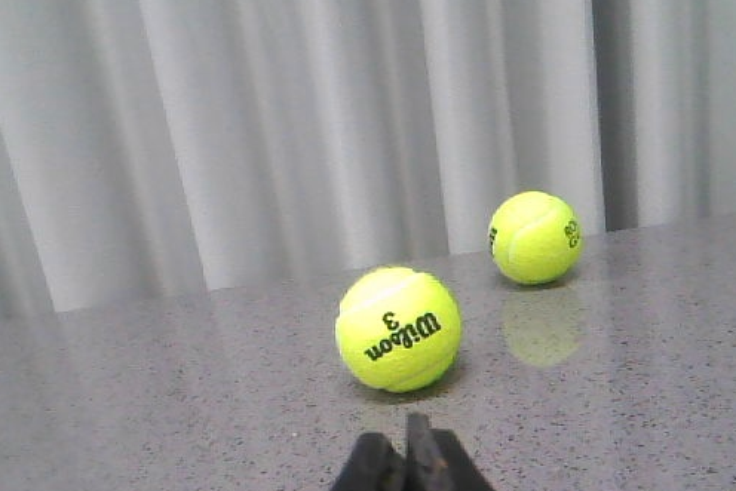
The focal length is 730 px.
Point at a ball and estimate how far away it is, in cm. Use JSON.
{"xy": [398, 316], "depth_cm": 36.8}
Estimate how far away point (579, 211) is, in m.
0.666
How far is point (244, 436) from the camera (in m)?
0.378
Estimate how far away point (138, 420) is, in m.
0.420
